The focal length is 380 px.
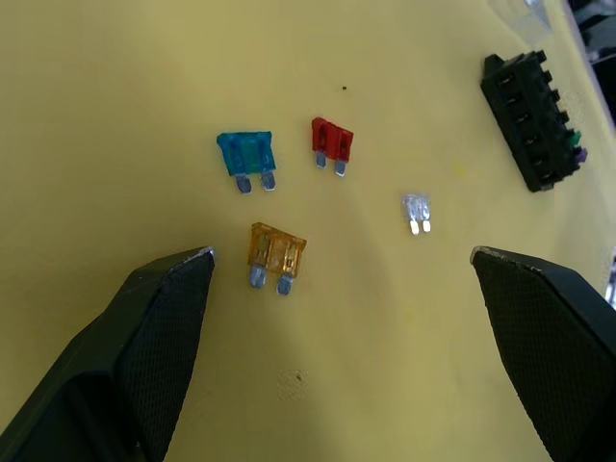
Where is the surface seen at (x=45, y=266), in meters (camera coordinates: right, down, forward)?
(-0.056, 0.008, 0.081)

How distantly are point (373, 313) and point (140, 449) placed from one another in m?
0.094

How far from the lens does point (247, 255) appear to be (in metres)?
0.114

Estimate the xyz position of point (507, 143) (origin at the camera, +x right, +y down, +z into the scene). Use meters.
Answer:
(0.149, -0.064, 0.279)

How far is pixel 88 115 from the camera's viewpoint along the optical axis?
95 mm

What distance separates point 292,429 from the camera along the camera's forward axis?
0.109m

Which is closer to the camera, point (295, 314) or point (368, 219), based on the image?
point (295, 314)

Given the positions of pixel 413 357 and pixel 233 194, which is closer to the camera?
pixel 233 194

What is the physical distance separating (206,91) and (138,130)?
0.090 feet

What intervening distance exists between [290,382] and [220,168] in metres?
0.068

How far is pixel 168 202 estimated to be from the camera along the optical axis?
10.3cm

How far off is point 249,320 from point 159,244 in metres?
0.033

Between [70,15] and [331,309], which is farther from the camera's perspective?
[331,309]

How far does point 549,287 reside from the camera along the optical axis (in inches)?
2.77

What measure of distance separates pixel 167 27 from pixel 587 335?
13.1 centimetres

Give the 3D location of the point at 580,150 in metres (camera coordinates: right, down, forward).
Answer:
(0.201, -0.058, 0.275)

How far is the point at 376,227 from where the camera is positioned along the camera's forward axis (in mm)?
155

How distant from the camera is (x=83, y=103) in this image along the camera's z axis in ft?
0.313

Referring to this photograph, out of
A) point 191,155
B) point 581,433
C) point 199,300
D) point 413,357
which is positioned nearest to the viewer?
point 581,433

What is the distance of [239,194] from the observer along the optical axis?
11.8cm

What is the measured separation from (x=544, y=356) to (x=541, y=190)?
26.2 cm

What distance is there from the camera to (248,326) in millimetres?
109

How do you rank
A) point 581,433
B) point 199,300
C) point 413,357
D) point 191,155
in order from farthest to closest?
point 413,357 → point 191,155 → point 199,300 → point 581,433
